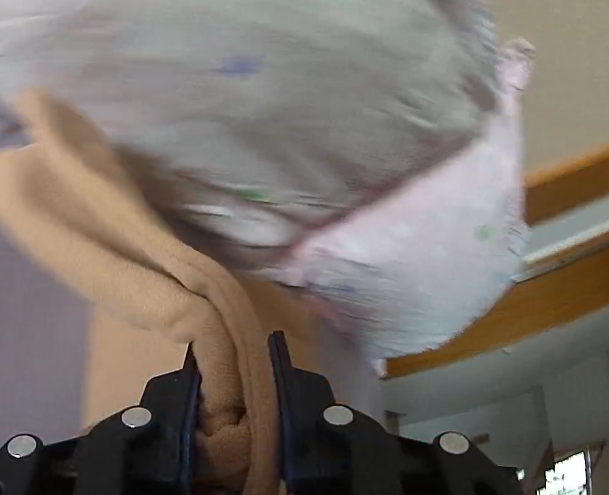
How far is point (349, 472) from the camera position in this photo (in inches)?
2.44

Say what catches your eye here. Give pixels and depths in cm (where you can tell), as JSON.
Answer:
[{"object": "pillow", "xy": [179, 33], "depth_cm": 15.9}, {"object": "tan cloth", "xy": [142, 255]}]

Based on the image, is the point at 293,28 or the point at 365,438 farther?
the point at 293,28

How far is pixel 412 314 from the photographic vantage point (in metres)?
0.524

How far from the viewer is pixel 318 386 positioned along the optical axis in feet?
0.296

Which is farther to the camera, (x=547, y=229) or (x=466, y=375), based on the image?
(x=466, y=375)

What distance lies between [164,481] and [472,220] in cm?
44.5

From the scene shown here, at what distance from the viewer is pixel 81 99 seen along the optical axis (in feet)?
0.563

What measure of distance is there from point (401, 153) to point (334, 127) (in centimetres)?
8.5

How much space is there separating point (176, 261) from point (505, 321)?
80.33 inches

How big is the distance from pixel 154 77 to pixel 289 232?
0.210 meters

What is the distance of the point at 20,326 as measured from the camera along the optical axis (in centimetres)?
15.2

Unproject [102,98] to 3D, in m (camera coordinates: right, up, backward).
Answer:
(-0.107, 0.083, -0.176)

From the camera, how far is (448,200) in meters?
0.413

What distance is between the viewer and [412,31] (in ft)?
0.667

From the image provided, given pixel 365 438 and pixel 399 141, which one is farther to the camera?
pixel 399 141

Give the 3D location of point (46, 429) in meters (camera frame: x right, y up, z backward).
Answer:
(-0.128, -0.096, -0.146)

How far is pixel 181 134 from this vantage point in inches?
8.47
